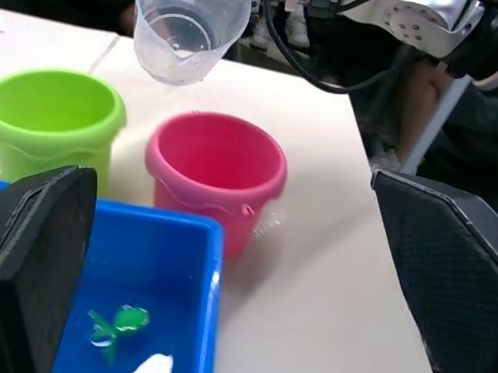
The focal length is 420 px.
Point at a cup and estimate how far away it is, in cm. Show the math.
Position in the image: (190, 10)
Edges: (137, 11), (249, 14)
Apparent size = sqrt((249 - 137)^2 + (14 - 11)^2) = 112 px
Real size: about 9.1 cm
Distance from the camera = focal length * real size / apparent size = 420 * 9.1 / 112 = 34.1 cm
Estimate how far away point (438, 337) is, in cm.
7.2
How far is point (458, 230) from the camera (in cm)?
6.7
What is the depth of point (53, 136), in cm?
29.2
